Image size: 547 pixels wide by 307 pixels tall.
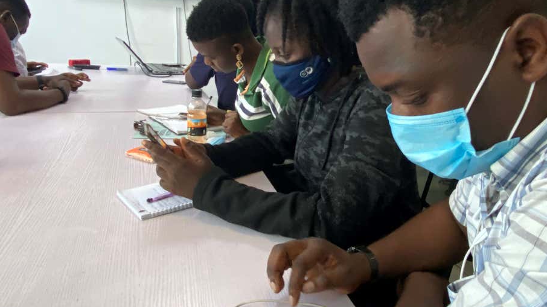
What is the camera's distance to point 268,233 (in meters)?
0.91

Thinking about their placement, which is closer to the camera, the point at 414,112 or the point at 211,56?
the point at 414,112

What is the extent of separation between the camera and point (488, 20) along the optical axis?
0.47 metres

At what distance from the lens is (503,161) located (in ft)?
1.75

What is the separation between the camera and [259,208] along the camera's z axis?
0.91 metres

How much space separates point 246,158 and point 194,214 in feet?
1.19

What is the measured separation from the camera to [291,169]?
4.92ft

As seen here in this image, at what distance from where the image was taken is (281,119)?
1.45m

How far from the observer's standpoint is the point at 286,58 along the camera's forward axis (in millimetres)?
1201

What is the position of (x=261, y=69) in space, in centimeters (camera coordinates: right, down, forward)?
(-4, -35, 171)

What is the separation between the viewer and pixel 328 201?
2.97 ft

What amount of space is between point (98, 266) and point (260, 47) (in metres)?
1.29

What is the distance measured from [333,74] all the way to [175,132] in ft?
2.61

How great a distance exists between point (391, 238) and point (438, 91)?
42 cm

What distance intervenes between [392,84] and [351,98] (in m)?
0.53

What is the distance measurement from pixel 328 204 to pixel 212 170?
11.7 inches

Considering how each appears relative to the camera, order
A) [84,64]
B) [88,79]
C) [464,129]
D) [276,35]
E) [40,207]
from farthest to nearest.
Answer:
[84,64], [88,79], [276,35], [40,207], [464,129]

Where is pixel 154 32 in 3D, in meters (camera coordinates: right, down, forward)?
(-1.20, -1.26, 4.44)

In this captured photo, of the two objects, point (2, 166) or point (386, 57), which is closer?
point (386, 57)

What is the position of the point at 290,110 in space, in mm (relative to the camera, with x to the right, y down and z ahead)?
(64, -152, 1435)

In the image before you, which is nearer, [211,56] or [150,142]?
[150,142]

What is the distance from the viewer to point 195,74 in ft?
8.66

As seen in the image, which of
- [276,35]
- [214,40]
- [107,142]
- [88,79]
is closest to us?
[276,35]
